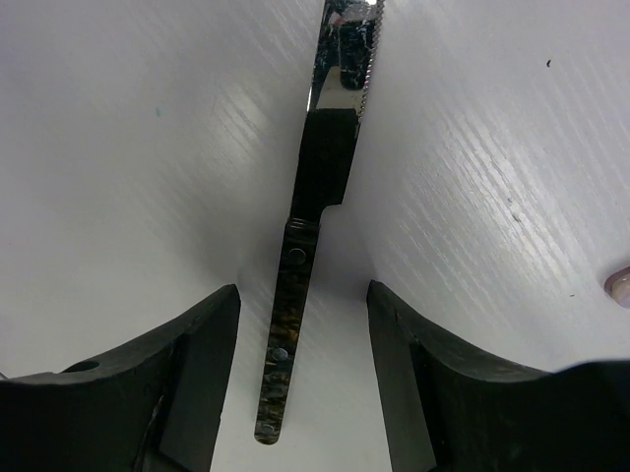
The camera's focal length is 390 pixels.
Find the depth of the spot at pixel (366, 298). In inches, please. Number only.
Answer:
6.1
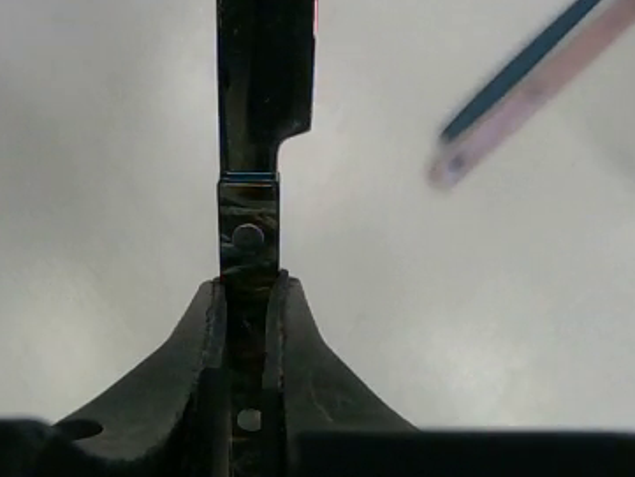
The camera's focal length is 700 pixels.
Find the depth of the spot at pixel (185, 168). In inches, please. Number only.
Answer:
11.0
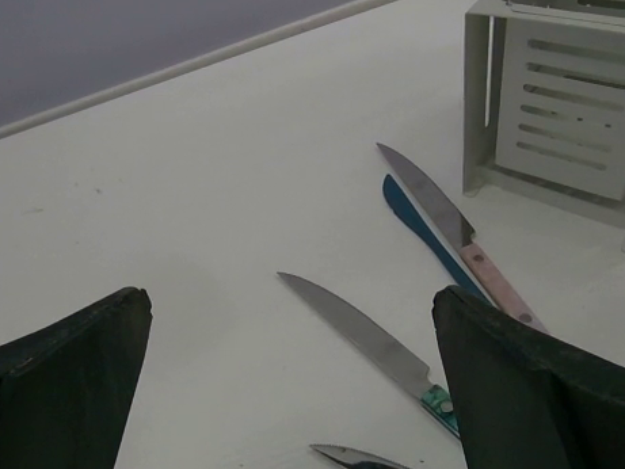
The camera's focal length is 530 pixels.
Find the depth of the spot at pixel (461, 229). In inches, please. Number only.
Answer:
13.1
